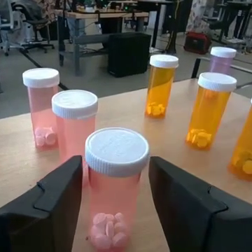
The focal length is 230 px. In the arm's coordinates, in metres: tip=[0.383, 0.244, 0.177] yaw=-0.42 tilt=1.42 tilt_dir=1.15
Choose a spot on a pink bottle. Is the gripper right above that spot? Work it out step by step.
Pink bottle: pixel (115, 185)
Going straight down, the gripper lands at: (120, 167)
Gap right in the picture ~ -0.003 m
Gap up in the picture ~ -0.017 m
Picture right, in the arm's axes = (cos(yaw), sin(yaw)) = (cos(-0.42), sin(-0.42)) = (0.913, -0.408)
Picture up, in the arm's axes = (-sin(yaw), cos(yaw)) = (0.408, 0.913)
Move = gap right * picture right + gap up * picture up = -0.003 * (0.913, -0.408) + (-0.017) * (0.408, 0.913) = (-0.010, -0.014) m
New position = tip + move = (0.383, 0.244) + (-0.010, -0.014) = (0.373, 0.230) m
Distance to move = sqrt((-0.010)**2 + (-0.014)**2) = 0.017 m
Lined up (within 0.02 m)? 0.017 < 0.02, so yes
